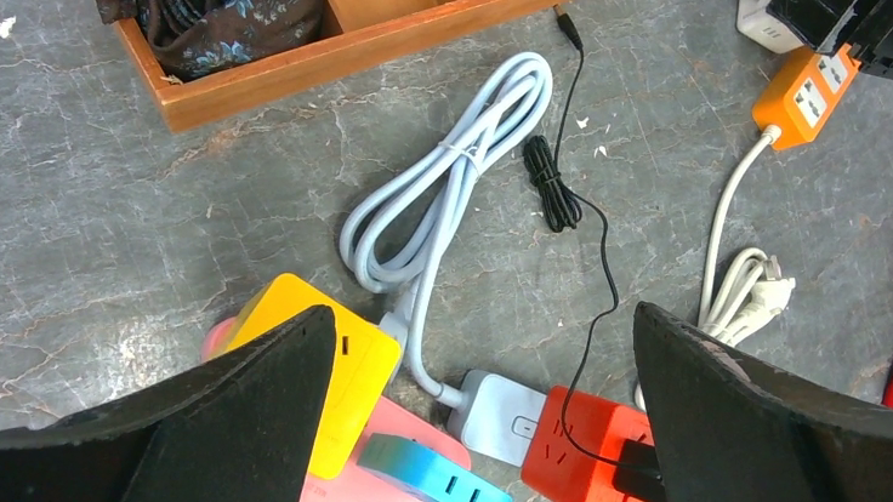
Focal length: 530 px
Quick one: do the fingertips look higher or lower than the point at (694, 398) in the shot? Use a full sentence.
The fingertips are higher in the shot.

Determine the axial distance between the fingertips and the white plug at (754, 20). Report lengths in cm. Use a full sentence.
Moving straight along its axis, the tool tip reaches the level of the white plug at (754, 20) after 35.0 cm.

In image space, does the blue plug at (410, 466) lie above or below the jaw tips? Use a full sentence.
The blue plug at (410, 466) appears below the jaw tips in the picture.

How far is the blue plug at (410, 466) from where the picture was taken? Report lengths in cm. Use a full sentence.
The blue plug at (410, 466) lies at roughly 21.3 cm from the camera.

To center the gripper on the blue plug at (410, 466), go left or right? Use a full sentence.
Measured against the claw, the blue plug at (410, 466) lies left.

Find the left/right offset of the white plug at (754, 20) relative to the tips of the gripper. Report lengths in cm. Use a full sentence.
To line the gripper up with the white plug at (754, 20), it needs to move 23.0 cm to the right.

